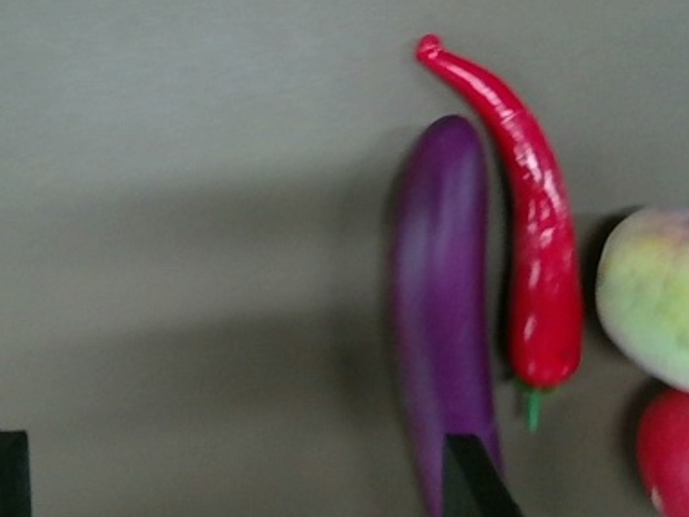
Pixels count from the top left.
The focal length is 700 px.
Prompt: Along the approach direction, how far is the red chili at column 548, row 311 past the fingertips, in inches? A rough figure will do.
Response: 5 in

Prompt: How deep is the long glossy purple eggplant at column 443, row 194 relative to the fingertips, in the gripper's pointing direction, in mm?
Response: 124 mm

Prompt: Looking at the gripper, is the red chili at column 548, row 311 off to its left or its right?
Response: right

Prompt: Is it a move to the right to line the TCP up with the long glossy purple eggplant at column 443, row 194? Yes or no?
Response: yes

